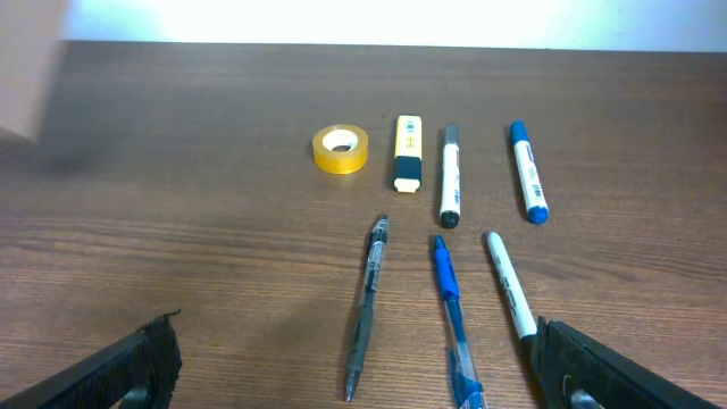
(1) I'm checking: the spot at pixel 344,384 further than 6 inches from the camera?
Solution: Yes
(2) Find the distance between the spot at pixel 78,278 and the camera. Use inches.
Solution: 10.4
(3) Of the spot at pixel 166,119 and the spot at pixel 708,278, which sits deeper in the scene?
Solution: spot at pixel 166,119
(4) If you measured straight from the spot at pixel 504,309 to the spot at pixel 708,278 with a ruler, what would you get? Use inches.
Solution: 6.2
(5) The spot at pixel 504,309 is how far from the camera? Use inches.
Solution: 9.7
